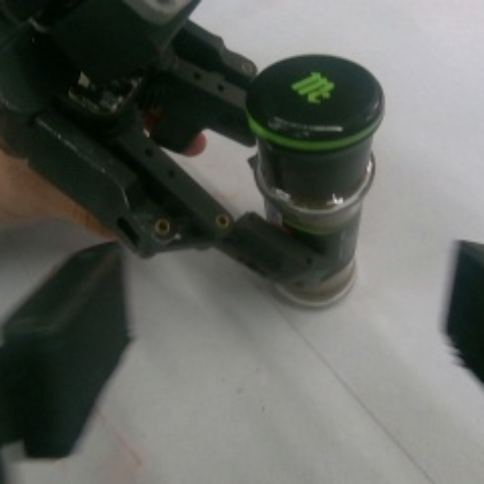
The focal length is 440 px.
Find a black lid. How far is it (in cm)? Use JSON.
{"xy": [315, 103], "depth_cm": 12.5}
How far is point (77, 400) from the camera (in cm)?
6.7
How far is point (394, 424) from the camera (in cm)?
17.5
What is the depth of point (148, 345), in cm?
20.4
